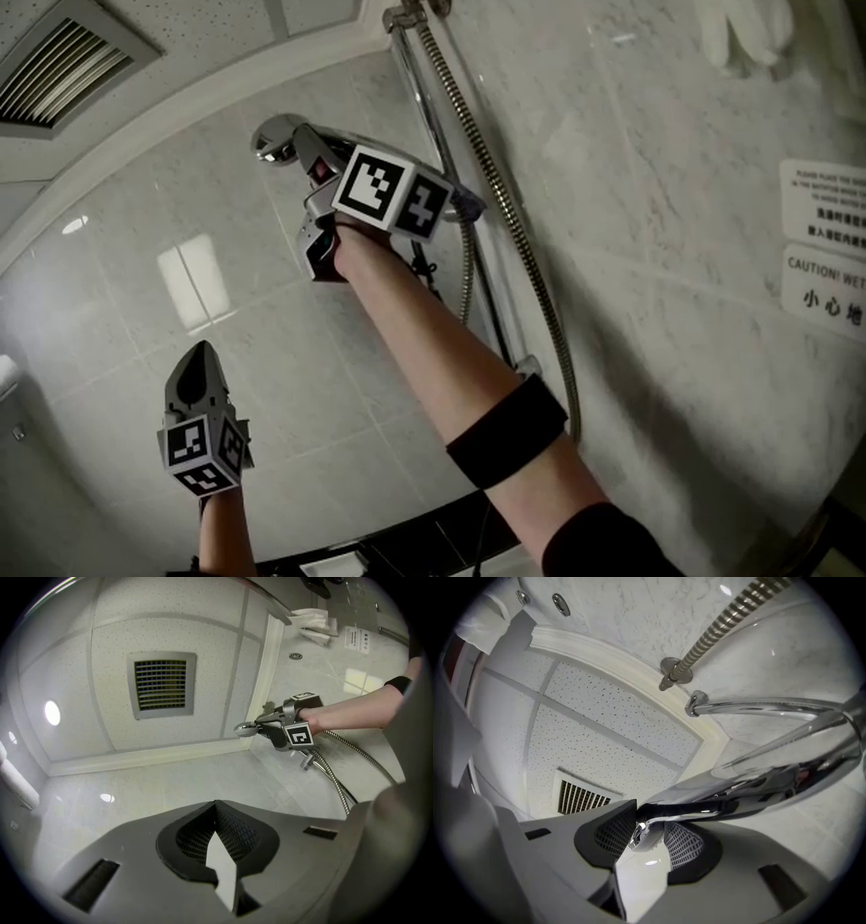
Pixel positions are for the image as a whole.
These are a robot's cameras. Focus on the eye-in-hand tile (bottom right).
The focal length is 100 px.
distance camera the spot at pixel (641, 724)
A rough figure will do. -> ~0.31 metres.
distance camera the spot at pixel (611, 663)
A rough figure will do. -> ~0.20 metres.
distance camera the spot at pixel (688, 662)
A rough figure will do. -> ~0.10 metres.
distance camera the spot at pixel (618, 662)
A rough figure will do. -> ~0.20 metres.
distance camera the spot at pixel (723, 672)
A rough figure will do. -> ~0.12 metres.
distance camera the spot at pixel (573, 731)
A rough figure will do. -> ~0.26 metres.
